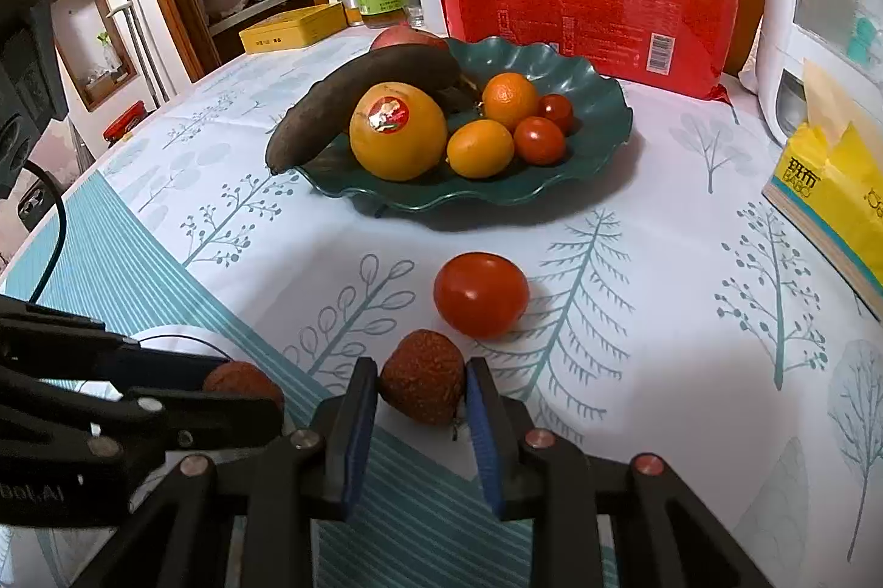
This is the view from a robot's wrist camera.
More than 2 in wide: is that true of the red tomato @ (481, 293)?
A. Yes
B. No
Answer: B
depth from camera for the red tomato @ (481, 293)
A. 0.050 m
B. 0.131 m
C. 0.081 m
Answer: B
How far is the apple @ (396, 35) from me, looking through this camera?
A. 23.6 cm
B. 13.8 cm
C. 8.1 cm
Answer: A
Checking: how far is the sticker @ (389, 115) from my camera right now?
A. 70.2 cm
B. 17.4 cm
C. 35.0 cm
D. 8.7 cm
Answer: B
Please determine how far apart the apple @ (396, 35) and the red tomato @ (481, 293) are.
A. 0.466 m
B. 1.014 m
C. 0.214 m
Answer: C
